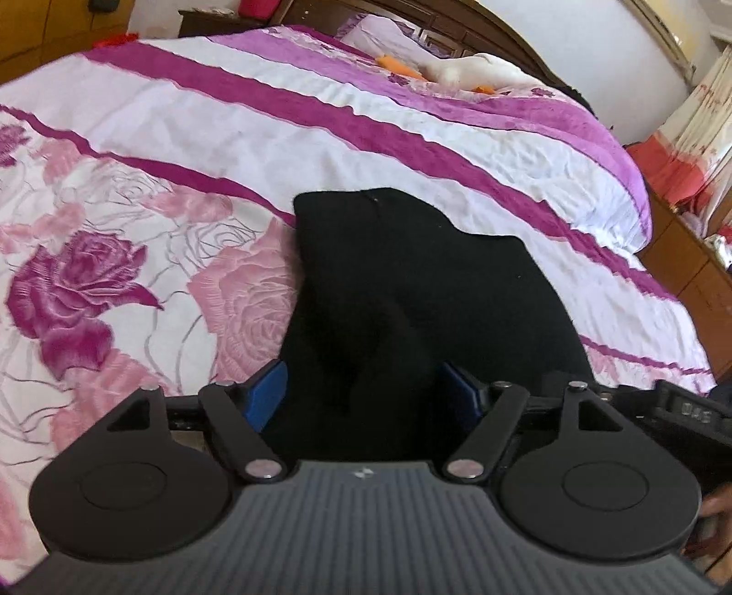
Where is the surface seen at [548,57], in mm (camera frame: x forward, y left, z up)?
(1549, -1137, 1432)

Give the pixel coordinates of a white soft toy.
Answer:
[476, 73]

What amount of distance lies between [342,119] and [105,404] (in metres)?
0.48

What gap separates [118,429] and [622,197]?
113.7 centimetres

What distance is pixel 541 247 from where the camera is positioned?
0.41 metres

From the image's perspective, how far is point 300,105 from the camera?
0.46 metres

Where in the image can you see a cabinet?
[677, 248]

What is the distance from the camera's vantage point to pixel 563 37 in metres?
1.43

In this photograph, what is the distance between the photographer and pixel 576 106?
3.116 feet

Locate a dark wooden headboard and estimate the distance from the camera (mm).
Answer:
(457,27), 1481 mm

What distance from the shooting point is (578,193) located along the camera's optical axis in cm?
71.3

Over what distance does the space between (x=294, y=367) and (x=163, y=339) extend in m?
0.06

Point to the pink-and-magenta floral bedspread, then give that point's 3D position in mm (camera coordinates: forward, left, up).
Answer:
(114, 256), at (149, 136, 17)

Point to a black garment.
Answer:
(411, 293)

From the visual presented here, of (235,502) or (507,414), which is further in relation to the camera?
(507,414)

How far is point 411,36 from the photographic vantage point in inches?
57.58

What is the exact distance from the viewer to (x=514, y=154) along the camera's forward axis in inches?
27.34

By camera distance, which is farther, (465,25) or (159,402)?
(465,25)

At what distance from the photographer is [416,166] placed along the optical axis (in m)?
0.44

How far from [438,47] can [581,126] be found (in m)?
1.07

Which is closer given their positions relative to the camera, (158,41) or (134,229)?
(134,229)

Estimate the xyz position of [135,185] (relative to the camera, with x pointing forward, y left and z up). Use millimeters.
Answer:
(196, 165, 73)
